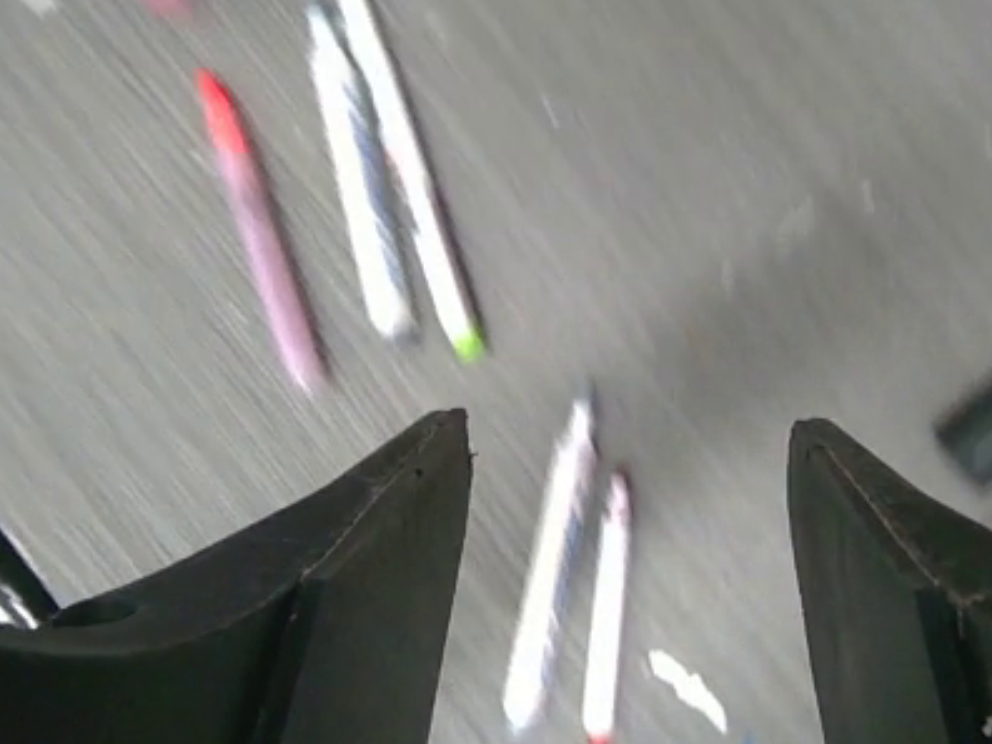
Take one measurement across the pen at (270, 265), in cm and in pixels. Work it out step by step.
True size: about 10.6 cm
Opposite edges: (206, 71), (311, 390)
Size in pixels = sqrt((311 - 206)^2 + (390 - 71)^2) = 336 px
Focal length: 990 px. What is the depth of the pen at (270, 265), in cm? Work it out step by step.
Depth = focal length * true size / size in pixels = 990 * 10.6 / 336 = 31.2 cm
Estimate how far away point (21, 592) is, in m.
0.320
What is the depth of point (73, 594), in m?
0.319
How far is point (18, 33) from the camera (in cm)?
31.5
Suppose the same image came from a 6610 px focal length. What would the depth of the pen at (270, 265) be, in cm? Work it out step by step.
Depth = focal length * true size / size in pixels = 6610 * 10.6 / 336 = 208.5 cm
